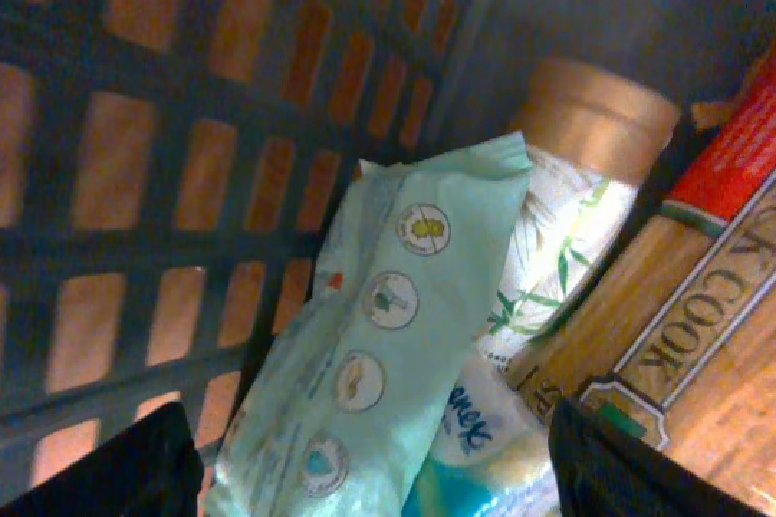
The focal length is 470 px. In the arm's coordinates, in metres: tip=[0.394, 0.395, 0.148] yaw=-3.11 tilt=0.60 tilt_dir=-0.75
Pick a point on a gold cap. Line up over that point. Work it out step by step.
Gold cap: at (597, 119)
Spot straight below the gripper: (417, 385)
Error right in the picture ≈ 0.040 m
Error up in the picture ≈ 0.073 m
Picture right, in the arm's axes = (cos(yaw), sin(yaw)) = (cos(-3.11), sin(-3.11)) = (-1.000, -0.032)
Picture up, in the arm's axes = (-sin(yaw), cos(yaw)) = (0.032, -1.000)
Move = error right × picture right + error up × picture up = 0.040 × (-1.000, -0.032) + 0.073 × (0.032, -1.000) = (-0.038, -0.074) m
Goal = tip + move = (0.394, 0.395) + (-0.038, -0.074) = (0.356, 0.321) m
Length of the move = √((-0.038)² + (-0.074)²) = 0.083 m
Lined up before the move (within 0.02 m)? 0.083 ≥ 0.02, so no
